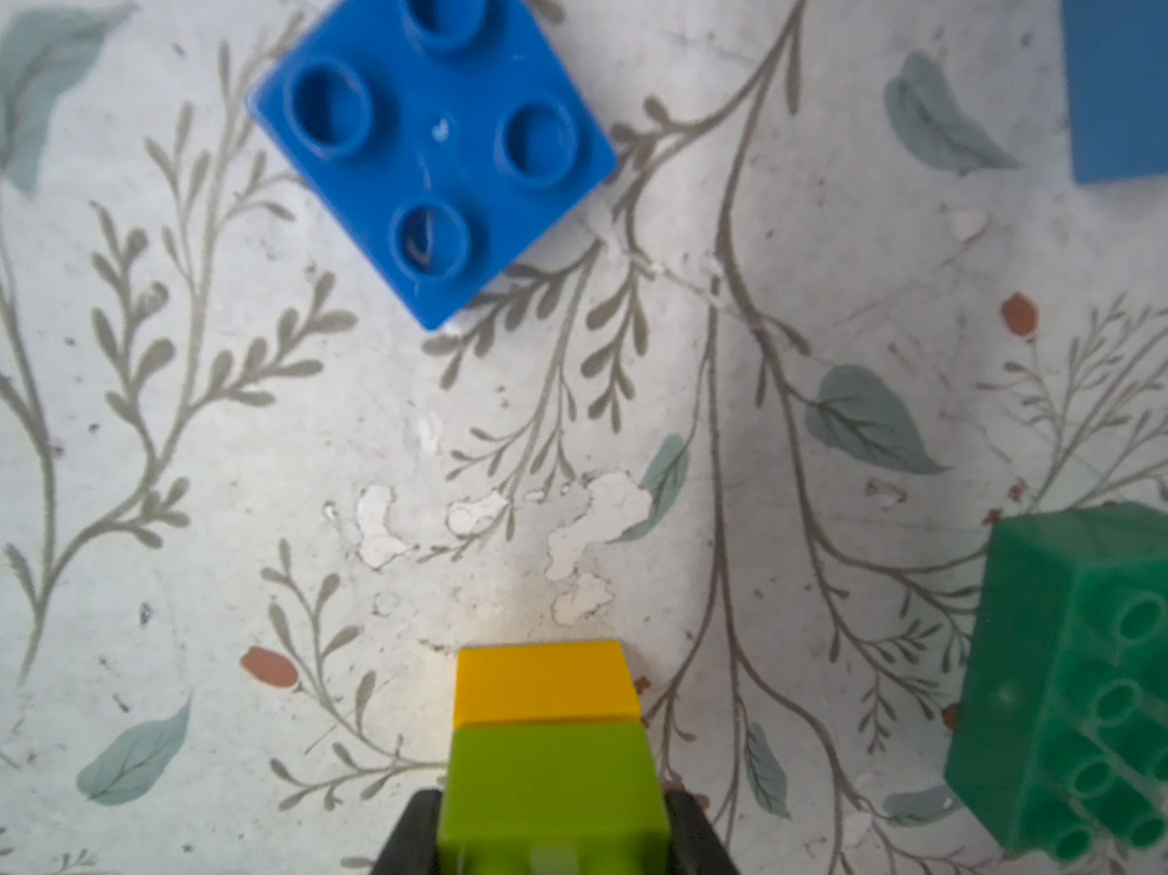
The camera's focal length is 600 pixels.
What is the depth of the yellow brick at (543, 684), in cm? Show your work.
Real size ≈ 3.2 cm
Edges: (455, 689), (631, 680)
Size in the image = sqrt((631 - 455)^2 + (689 - 680)^2) = 176 px
Depth = focal length * real size / size in the image = 600 * 3.2 / 176 = 10.9 cm
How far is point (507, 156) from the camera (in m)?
0.073
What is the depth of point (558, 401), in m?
0.103
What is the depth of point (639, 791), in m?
0.087
